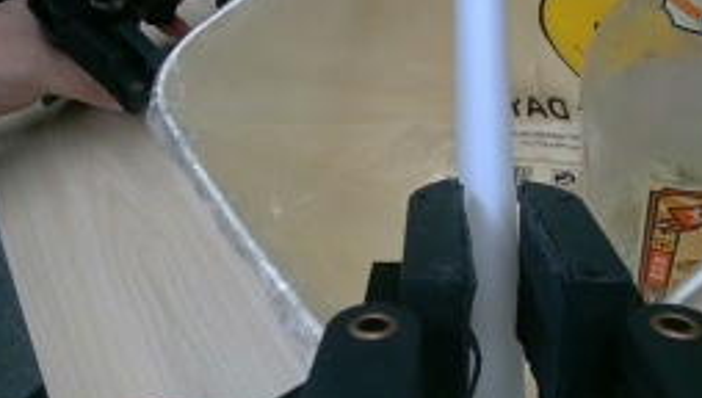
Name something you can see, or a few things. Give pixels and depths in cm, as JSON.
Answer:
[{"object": "long white stick", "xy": [482, 109], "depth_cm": 10.7}, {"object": "cream bin", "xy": [269, 26], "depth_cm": 20.6}]

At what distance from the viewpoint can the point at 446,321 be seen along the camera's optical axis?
0.07 m

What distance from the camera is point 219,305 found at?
31.5cm

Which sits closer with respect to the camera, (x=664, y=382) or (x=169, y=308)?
(x=664, y=382)

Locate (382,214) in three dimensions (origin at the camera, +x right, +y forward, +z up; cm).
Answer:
(1.5, 27.1, -0.7)

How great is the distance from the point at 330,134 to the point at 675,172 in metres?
0.13

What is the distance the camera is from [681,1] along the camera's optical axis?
0.11m

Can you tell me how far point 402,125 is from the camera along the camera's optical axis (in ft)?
0.86

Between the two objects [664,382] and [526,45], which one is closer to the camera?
[664,382]

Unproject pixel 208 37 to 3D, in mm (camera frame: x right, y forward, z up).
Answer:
(-44, 196, 51)

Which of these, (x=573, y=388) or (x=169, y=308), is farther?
(x=169, y=308)

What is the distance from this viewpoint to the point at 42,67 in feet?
1.19

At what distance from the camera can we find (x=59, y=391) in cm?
32.2

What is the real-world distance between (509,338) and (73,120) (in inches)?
16.24

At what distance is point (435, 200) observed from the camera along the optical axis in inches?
3.70

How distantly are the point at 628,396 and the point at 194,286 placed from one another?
0.930 ft

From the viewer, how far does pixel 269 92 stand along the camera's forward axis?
0.22 metres

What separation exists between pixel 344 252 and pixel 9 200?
0.927ft
